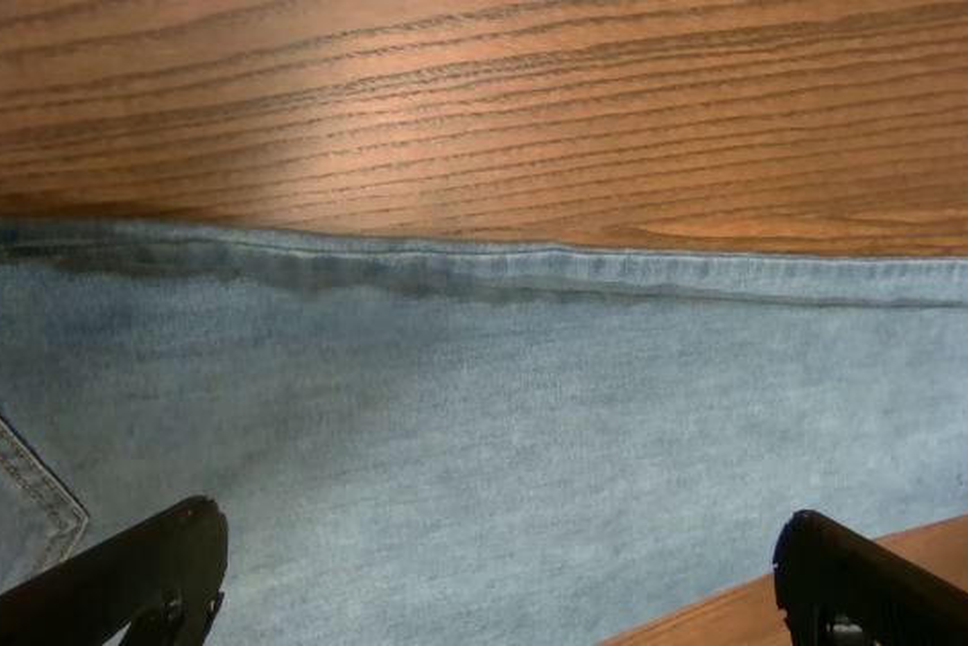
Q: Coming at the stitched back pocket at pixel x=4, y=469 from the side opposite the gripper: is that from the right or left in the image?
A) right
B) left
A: B
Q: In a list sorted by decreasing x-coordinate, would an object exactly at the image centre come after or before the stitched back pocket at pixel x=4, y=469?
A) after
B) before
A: B
